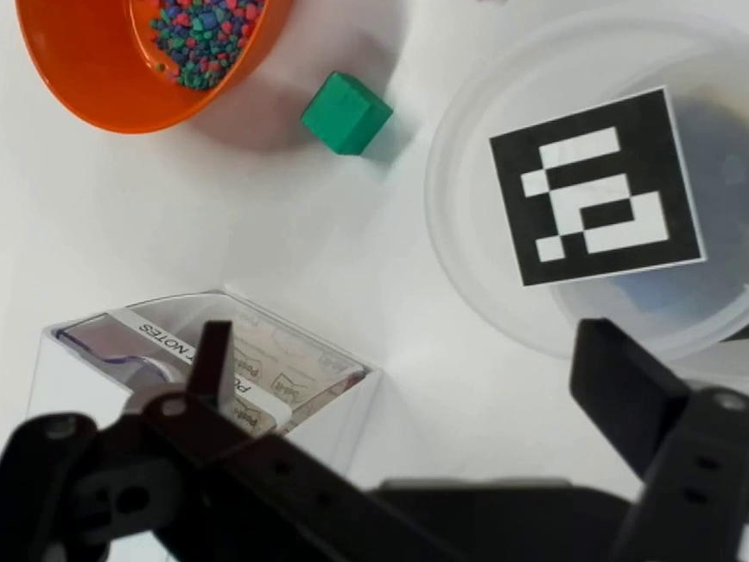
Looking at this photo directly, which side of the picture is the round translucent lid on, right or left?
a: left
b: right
b
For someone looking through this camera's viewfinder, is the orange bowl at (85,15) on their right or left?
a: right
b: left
b
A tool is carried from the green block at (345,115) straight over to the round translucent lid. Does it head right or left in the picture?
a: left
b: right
b
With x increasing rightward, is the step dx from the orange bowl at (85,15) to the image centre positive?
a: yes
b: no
a
